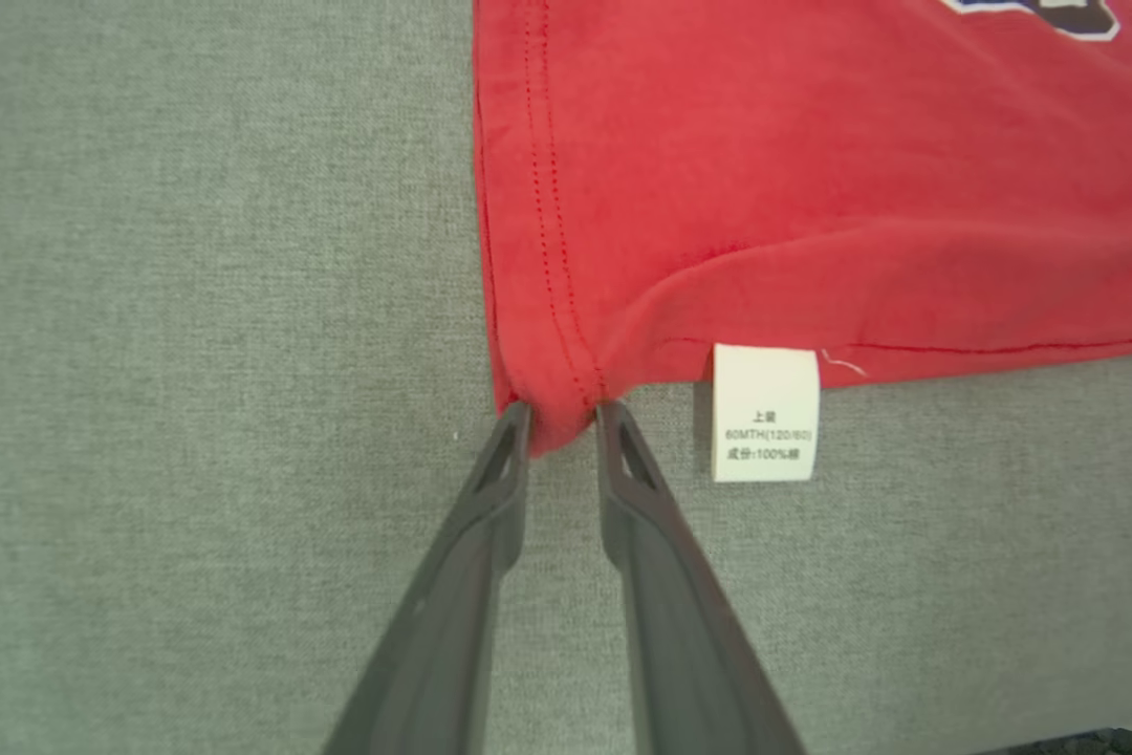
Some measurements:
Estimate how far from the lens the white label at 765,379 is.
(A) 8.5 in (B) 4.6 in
(B) 4.6 in
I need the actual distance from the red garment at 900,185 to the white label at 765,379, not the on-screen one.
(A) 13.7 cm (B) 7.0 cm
(B) 7.0 cm
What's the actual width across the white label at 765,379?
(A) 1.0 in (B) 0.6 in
(A) 1.0 in
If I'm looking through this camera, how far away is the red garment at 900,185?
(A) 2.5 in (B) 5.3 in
(B) 5.3 in
